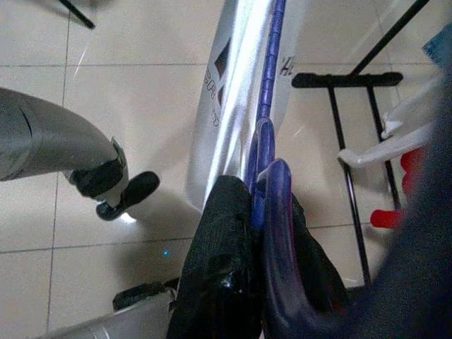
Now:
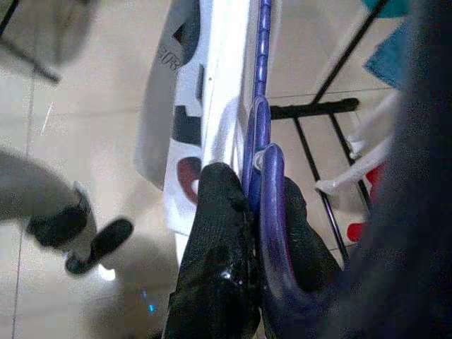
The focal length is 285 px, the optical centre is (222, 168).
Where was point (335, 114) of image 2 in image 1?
[374, 88]
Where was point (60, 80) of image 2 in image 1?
[95, 25]
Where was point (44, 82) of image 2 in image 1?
[80, 25]
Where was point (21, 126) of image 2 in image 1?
[57, 70]
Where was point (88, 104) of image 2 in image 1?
[122, 53]
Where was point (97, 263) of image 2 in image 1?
[124, 210]
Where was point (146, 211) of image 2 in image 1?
[172, 167]
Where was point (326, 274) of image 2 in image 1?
on the gripper
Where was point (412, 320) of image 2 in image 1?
on the gripper
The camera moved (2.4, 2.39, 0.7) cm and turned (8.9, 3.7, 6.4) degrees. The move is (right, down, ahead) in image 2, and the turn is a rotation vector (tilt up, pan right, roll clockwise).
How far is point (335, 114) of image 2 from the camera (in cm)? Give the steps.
Same point in image 1: (374, 88)
Lens distortion: small
Corrected for the turn = (374, 88) rotated by (-8.9, -3.7, -6.4) degrees = (340, 121)
Disparity in y = 121 − 114 = 7 px, too small to triangulate
Depth ≈ 111.9 cm
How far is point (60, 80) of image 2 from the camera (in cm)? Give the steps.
Same point in image 1: (95, 25)
Lens distortion: small
Corrected for the turn = (95, 25) rotated by (-8.9, -3.7, -6.4) degrees = (68, 88)
Disparity in x = 68 − 60 = 8 px, too small to triangulate
Depth ≈ 95.4 cm
